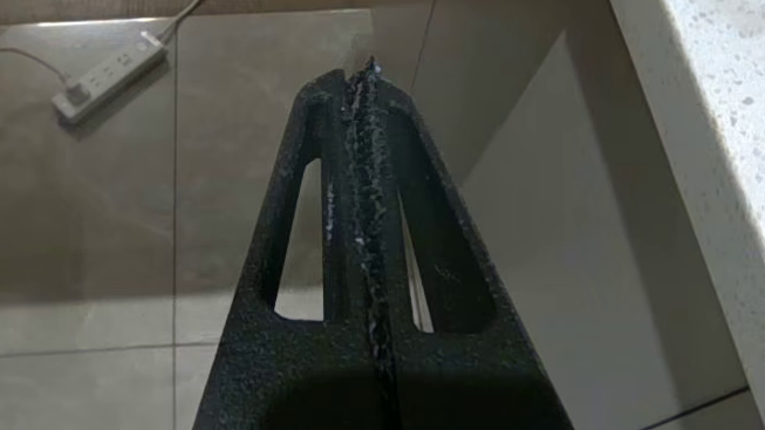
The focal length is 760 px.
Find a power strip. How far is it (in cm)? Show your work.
Pixel: (106, 80)
Opposite edges: (59, 115), (158, 40)
Span in the image = √((158 - 59)² + (115 - 40)²) = 124 px
True span ≈ 21.3 cm
Depth = focal length × true span / span in the image = 760 × 21.3 / 124 = 130.5 cm
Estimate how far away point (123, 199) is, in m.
1.206
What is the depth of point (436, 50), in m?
0.818
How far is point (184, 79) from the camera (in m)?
1.325
